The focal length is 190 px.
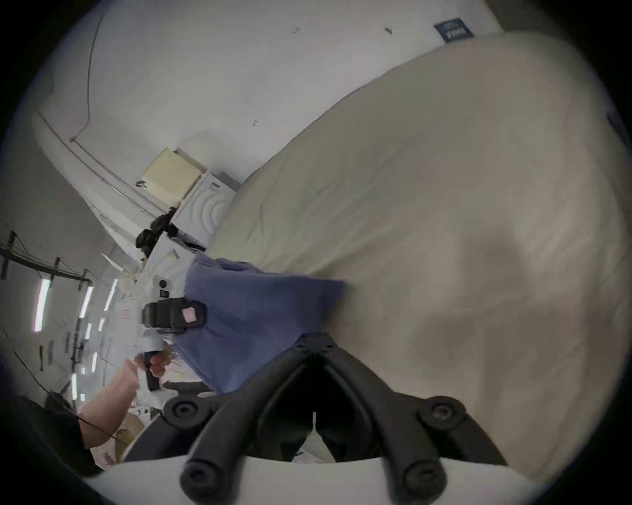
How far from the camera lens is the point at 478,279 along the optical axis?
93 millimetres

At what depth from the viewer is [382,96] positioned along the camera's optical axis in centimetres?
36.3

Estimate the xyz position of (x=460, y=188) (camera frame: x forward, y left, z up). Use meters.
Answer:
(0.125, -0.126, 0.056)

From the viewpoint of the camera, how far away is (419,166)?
17.1cm

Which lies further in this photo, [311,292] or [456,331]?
[311,292]

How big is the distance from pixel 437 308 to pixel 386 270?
55 millimetres

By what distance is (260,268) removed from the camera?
32.7cm

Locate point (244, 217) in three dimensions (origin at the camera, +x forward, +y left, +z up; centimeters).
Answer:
(63.0, 25.5, 12.8)

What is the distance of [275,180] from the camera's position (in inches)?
23.70

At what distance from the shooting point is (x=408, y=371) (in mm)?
99

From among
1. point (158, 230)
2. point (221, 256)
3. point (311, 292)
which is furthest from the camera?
point (158, 230)

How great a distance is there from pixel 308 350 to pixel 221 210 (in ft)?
5.074

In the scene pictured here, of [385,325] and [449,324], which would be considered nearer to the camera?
[449,324]

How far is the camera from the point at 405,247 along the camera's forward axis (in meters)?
0.147

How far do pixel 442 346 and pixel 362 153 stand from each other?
28.4cm

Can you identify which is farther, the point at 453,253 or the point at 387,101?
the point at 387,101

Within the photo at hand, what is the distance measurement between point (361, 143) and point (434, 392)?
1.170 feet

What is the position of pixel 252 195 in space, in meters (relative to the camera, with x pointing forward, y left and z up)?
(0.750, 0.270, 0.247)

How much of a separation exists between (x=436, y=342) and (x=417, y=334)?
15 mm

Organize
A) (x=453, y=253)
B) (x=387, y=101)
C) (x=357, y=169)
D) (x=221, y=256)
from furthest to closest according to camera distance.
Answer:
1. (x=221, y=256)
2. (x=387, y=101)
3. (x=357, y=169)
4. (x=453, y=253)

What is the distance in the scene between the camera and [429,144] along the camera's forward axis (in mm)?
173

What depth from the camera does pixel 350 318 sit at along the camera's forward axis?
154 millimetres

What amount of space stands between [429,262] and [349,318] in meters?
0.081
